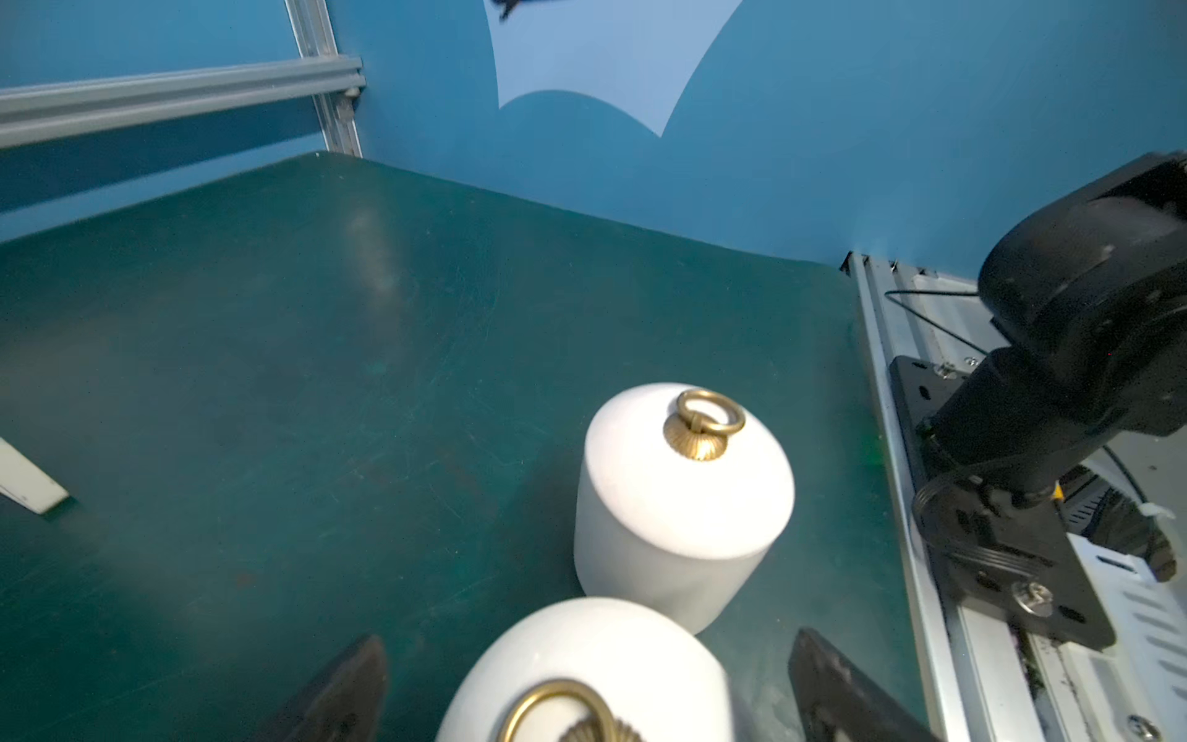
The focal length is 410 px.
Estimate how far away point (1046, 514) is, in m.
0.226
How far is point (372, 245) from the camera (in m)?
0.370
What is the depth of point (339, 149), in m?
0.591
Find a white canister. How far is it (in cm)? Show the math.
Position in the image: (686, 490)
Endpoints: (581, 468), (775, 538)
Span in pixels = √((775 - 581)² + (538 - 468)²) = 206 px
Real span ≈ 6.5 cm
Depth = focal length · real span / span in pixels = 410 · 6.5 / 206 = 12.9 cm
